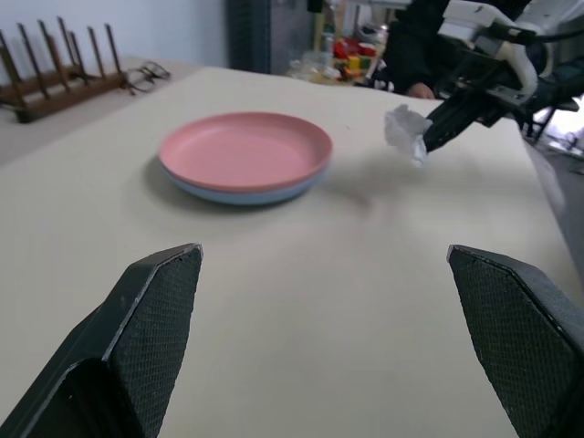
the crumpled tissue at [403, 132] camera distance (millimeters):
335
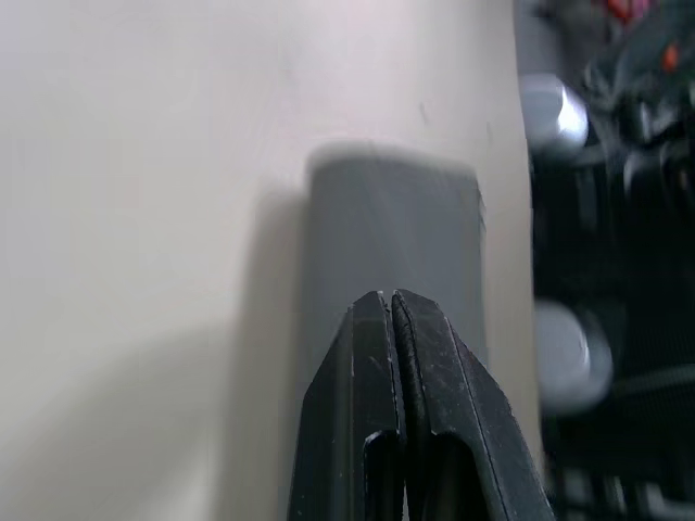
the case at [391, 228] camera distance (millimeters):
148
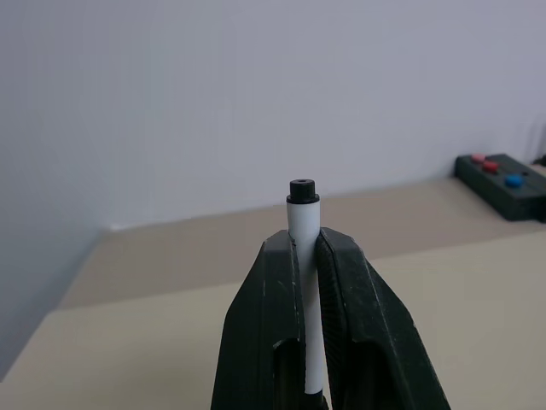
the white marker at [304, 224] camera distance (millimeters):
92
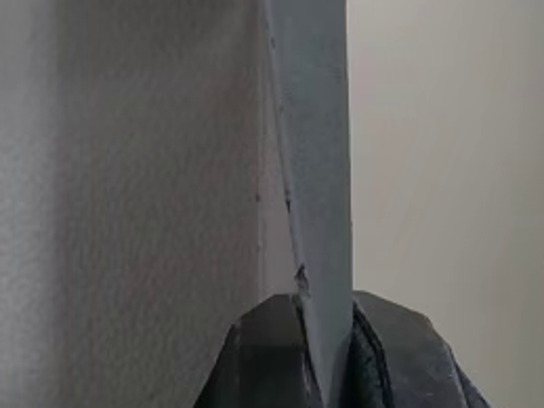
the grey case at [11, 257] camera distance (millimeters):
107
